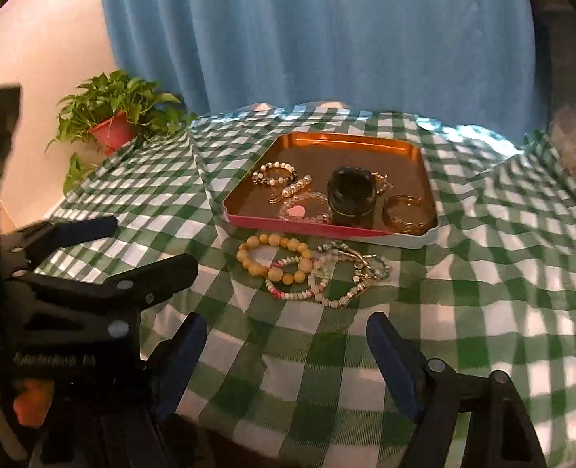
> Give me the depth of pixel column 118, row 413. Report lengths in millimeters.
Close to 42 mm.
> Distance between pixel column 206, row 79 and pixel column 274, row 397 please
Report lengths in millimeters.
Approximately 737 mm.
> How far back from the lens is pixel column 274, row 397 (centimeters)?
14.3 cm or so.
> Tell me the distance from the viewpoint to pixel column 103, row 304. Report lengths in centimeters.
It's 7.0 cm away.
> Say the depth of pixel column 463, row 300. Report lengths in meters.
Depth: 0.167 m.
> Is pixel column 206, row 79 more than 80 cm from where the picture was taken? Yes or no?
no
